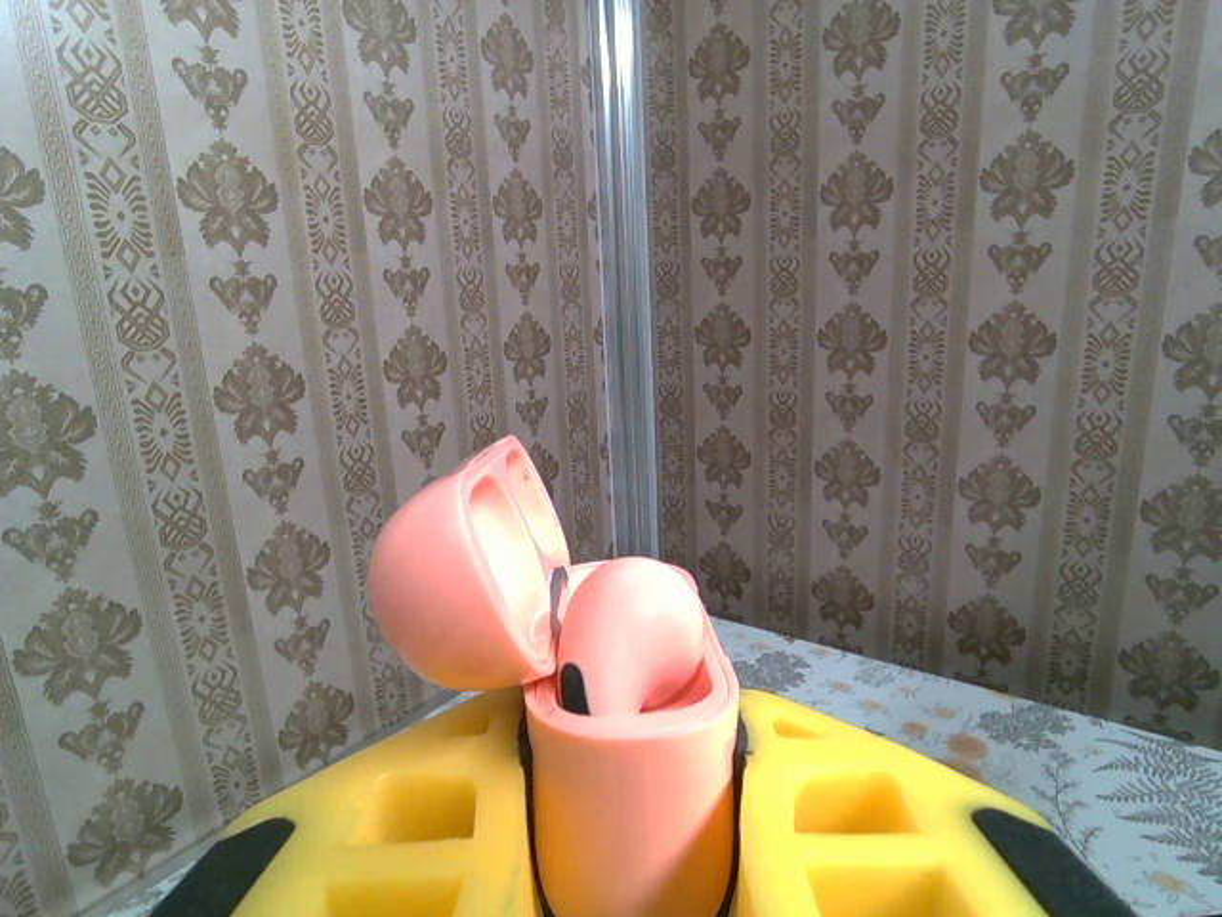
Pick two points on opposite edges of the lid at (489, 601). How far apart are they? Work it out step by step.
True size ≈ 2.0 cm
Edges: (424, 488), (533, 678)
Size in the image = sqrt((533 - 424)^2 + (678 - 488)^2) = 219 px
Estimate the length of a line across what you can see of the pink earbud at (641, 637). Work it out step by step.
True size ≈ 1.5 cm
Edges: (560, 637), (703, 637)
Size in the image = 703 - 560 = 143 px
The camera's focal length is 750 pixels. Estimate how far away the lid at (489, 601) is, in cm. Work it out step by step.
Distance from the camera = focal length * true size / size in the image = 750 * 2.0 / 219 = 6.8 cm
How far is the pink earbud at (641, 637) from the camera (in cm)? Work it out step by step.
Distance from the camera = focal length * true size / size in the image = 750 * 1.5 / 143 = 7.9 cm
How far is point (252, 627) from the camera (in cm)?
55.2
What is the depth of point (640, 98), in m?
0.787
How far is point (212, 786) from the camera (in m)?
0.539
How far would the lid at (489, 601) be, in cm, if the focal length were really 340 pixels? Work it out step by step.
Distance from the camera = focal length * true size / size in the image = 340 * 2.0 / 219 = 3.1 cm
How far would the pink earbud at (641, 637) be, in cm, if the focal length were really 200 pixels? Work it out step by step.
Distance from the camera = focal length * true size / size in the image = 200 * 1.5 / 143 = 2.1 cm
